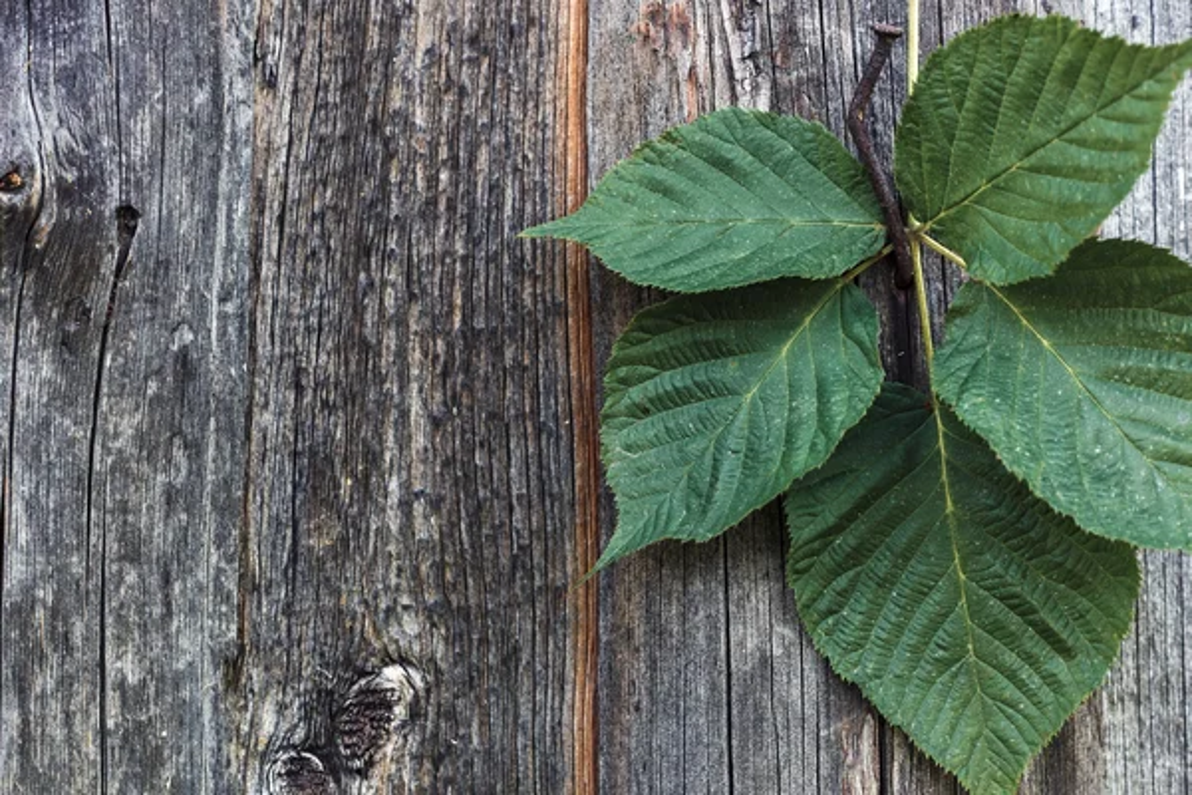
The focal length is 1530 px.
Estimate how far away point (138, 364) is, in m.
0.37
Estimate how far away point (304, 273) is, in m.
0.36
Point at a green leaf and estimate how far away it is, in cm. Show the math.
Position in the image: (732, 207)
Edges: (529, 231), (871, 195)
Span in pixels = √((871 − 529)² + (231 − 195)²) = 344 px
Physical span ≈ 7.5 cm
Depth = focal length × physical span / span in pixels = 1530 × 7.5 / 344 = 33.4 cm
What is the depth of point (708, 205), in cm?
33.2
